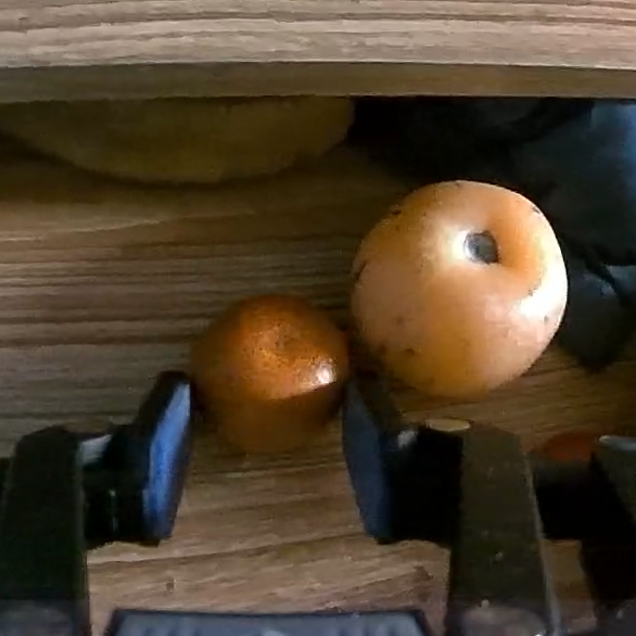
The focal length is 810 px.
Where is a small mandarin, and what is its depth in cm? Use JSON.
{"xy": [271, 371], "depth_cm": 14.7}
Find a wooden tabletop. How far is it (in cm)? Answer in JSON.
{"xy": [0, 304], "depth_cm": 17.9}
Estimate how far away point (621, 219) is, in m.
0.181
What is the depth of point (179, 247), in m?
0.192
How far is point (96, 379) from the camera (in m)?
0.175
